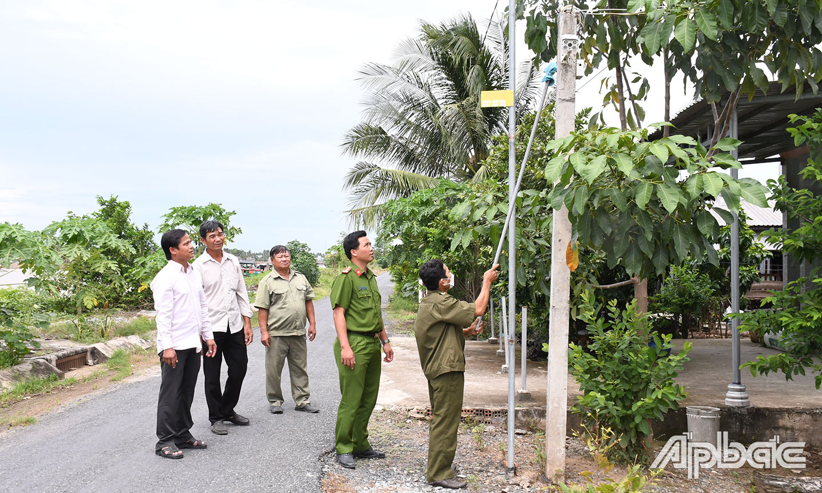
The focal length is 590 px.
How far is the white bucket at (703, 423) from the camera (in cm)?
493.0
